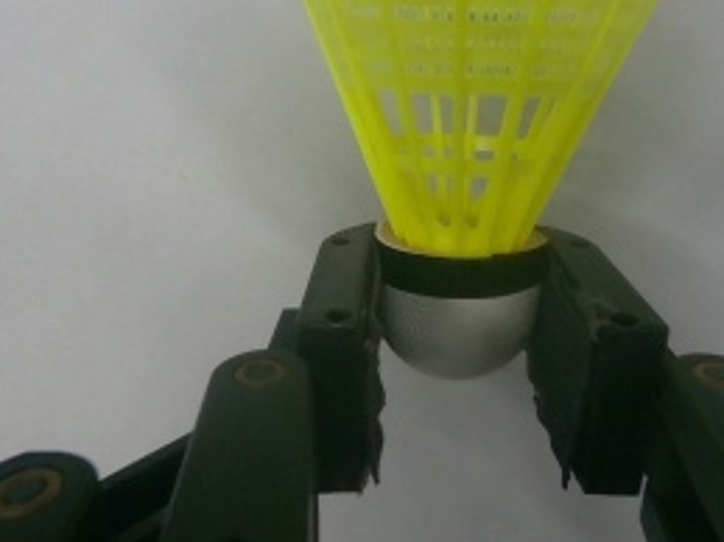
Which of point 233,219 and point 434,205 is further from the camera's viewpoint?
point 233,219

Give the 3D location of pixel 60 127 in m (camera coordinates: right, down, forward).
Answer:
(-0.071, -0.034, 0.145)

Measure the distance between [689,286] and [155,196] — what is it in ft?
0.402

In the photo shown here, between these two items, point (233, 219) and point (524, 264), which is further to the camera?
point (233, 219)

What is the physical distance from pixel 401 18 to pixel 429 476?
0.356ft

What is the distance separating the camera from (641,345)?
0.211ft

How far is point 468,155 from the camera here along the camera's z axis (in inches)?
2.65

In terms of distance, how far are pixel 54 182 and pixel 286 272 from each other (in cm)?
5.9

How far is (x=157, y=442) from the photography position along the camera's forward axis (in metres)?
0.147

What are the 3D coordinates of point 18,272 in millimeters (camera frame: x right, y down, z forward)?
(-81, 0, 148)

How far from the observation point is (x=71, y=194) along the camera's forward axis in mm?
145

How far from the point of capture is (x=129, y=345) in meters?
0.146

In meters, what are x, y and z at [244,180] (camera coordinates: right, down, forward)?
(-0.027, -0.021, 0.140)

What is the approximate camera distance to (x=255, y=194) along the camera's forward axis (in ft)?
0.460

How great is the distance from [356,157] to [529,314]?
0.069 metres

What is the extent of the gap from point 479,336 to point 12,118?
12.7 cm

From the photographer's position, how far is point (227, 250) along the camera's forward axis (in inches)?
5.58

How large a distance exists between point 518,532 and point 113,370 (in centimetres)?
10.1

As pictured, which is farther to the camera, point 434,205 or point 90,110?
point 90,110

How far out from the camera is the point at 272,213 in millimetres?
140

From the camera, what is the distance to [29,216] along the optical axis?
0.482 feet
